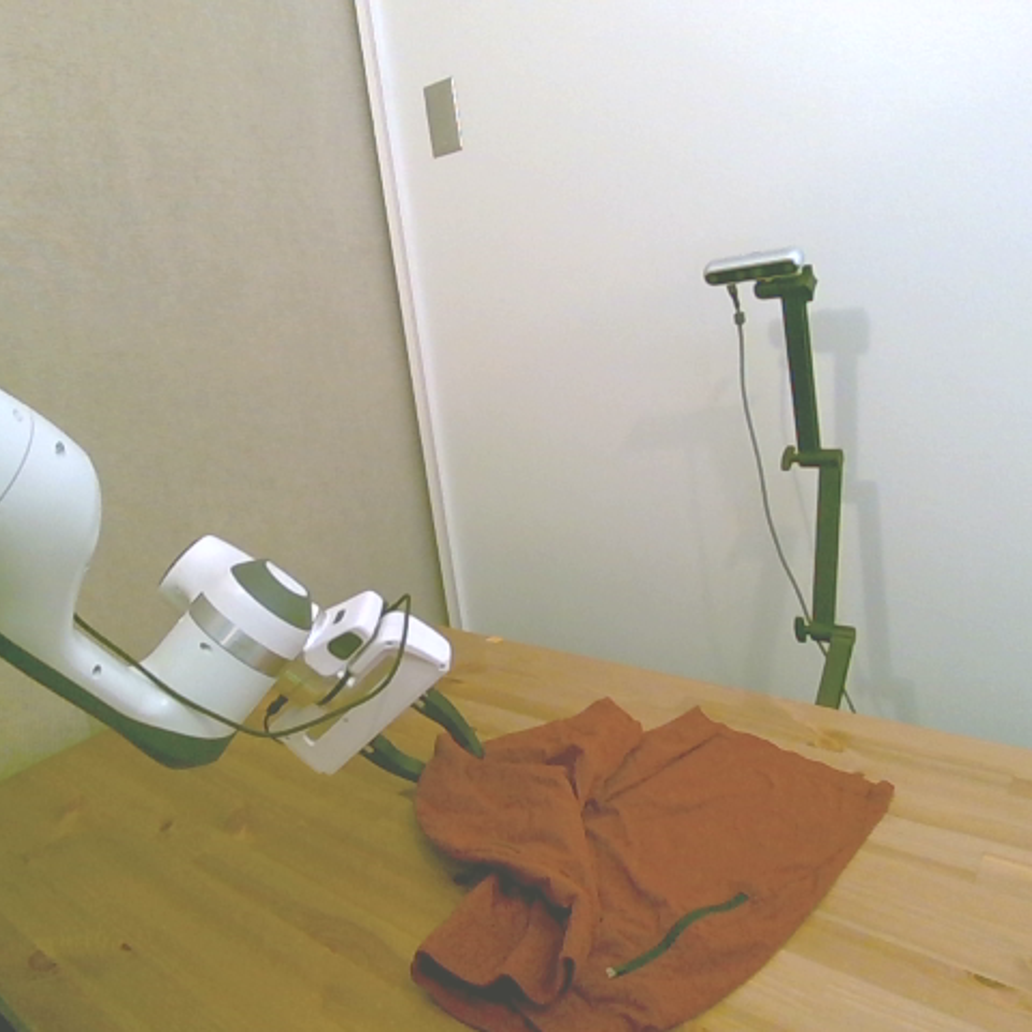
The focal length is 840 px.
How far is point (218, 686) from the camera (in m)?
0.667
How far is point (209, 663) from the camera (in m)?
0.665
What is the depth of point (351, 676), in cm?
80.1
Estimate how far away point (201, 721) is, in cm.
66.7
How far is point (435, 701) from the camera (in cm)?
82.1
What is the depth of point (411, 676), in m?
0.799
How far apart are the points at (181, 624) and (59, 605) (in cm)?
14.3
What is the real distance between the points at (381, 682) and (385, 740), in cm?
9.0
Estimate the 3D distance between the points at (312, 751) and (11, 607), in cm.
38.1
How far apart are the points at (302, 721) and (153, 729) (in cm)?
19.8
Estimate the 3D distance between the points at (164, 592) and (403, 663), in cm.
22.5
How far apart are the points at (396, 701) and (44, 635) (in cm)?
34.2
